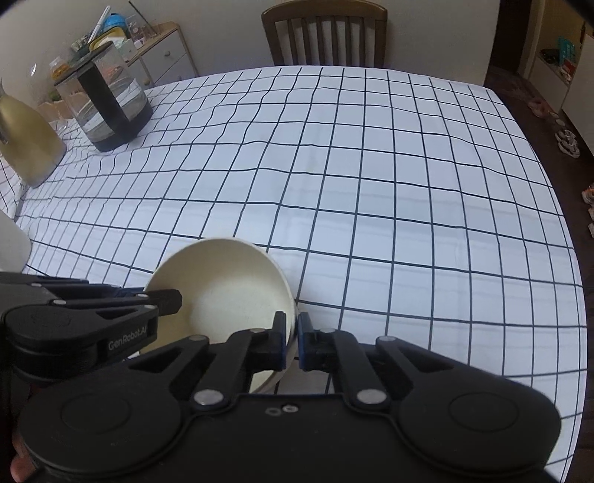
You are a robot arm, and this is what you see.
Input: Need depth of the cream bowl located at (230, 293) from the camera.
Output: The cream bowl located at (230, 293) appears at a camera distance of 19.6 centimetres.
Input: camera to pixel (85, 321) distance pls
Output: Pixel (85, 321) sits 8.9 centimetres from the camera.
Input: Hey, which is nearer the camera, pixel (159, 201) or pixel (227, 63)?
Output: Between pixel (159, 201) and pixel (227, 63), the lens is nearest to pixel (159, 201).
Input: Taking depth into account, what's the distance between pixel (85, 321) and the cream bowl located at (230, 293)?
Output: The estimated distance from the cream bowl located at (230, 293) to pixel (85, 321) is 11.5 centimetres.
